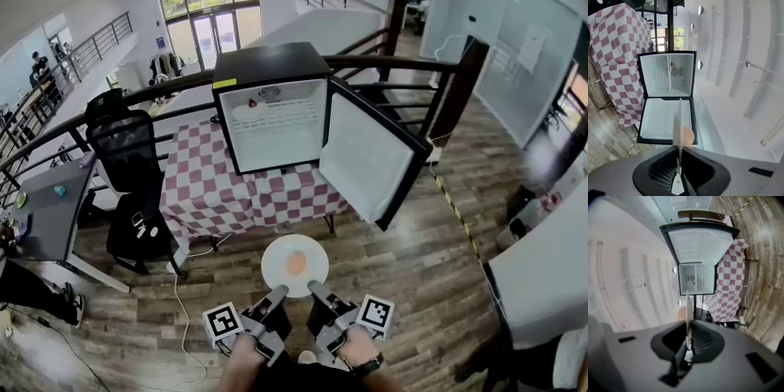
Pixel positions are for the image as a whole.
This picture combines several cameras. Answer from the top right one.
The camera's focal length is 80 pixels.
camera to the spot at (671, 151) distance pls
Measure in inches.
about 3.2 inches

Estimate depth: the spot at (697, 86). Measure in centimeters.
about 434.9 centimeters

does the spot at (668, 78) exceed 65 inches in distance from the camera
no

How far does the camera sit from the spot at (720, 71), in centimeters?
about 391.4 centimeters

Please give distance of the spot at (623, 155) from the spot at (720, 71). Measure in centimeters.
about 490.9 centimeters

